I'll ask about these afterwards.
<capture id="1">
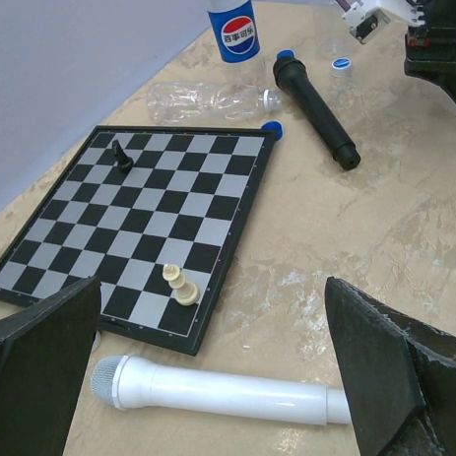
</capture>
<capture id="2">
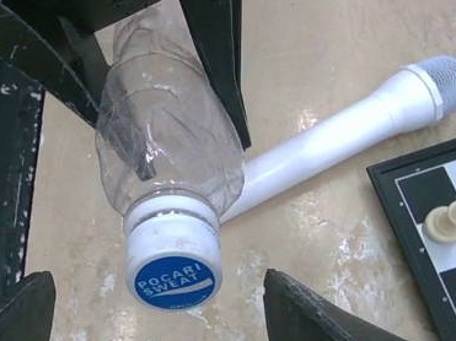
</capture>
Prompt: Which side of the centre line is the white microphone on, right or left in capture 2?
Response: right

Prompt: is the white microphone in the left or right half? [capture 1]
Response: left

